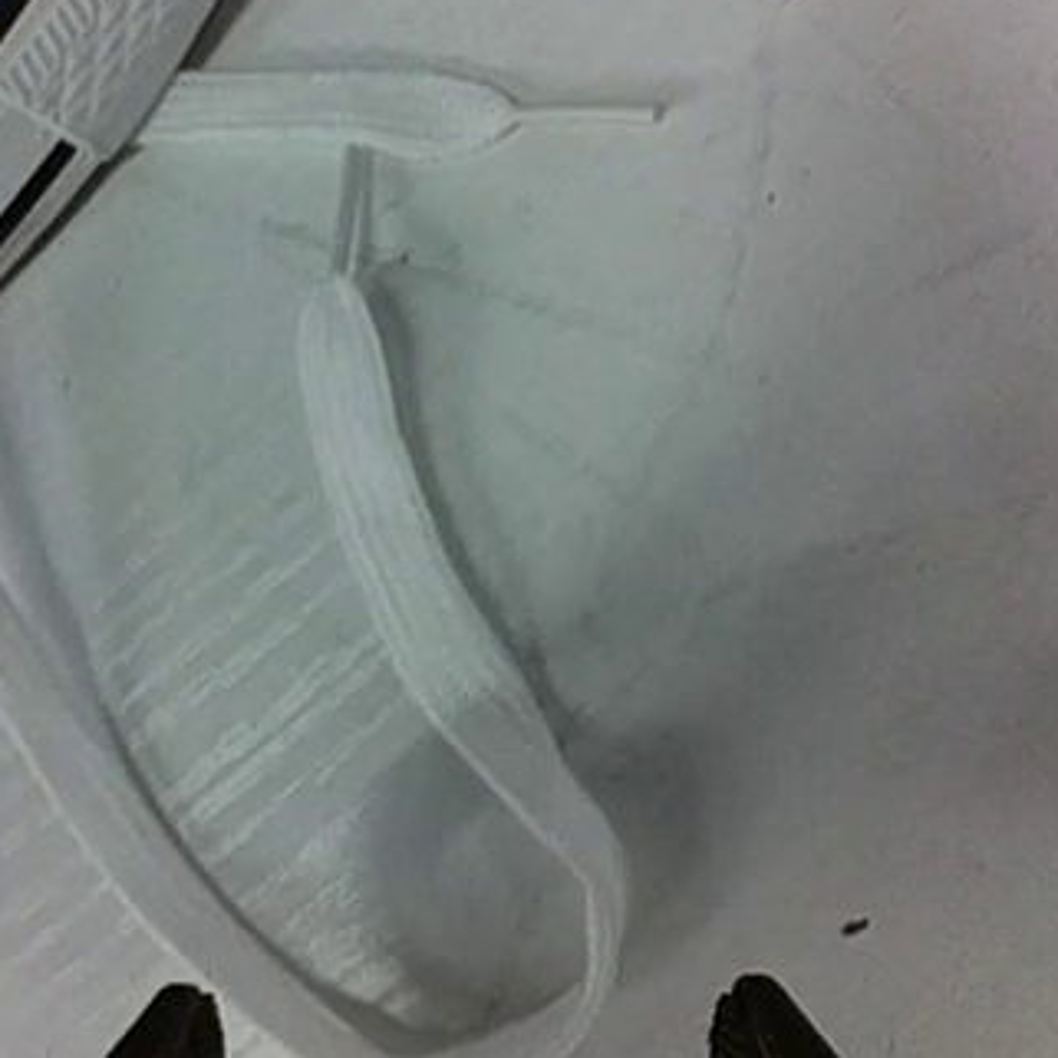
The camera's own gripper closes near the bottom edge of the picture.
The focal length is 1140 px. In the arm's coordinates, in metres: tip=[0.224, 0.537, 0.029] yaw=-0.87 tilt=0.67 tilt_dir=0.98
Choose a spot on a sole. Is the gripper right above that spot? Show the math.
Sole: pixel (80, 67)
Where the gripper would land: (541, 951)
Gap right in the picture: about -0.051 m
Gap up in the picture: about 0.103 m
Picture right, in the arm's axes = (cos(yaw), sin(yaw)) = (cos(-0.87), sin(-0.87)) = (0.645, -0.764)
Picture up, in the arm's axes = (-sin(yaw), cos(yaw)) = (0.764, 0.645)
Move = gap right * picture right + gap up * picture up = -0.051 * (0.645, -0.764) + 0.103 * (0.764, 0.645) = (0.046, 0.105) m
Target = tip + move = (0.224, 0.537) + (0.046, 0.105) = (0.270, 0.642) m
Distance to move = sqrt(0.046^2 + 0.105^2) = 0.115 m
Lined up (within 0.02 m)? 0.115 >= 0.02, so no
